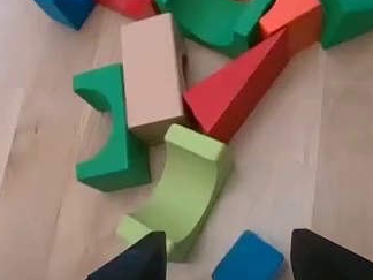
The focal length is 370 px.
Q: Does reaching the small blue block seen at column 246, row 272 mean moving the hand left or right?
A: Right, that's it.
Q: From what the wrist cam shows, up or down to be dead-on the small blue block seen at column 246, row 272?
A: Move the hand down.
Q: Compute the distance along the gripper's forward axis from the finger tips to the small blue block seen at column 246, row 272. No need to be exact.
A: Around 41 millimeters forward.
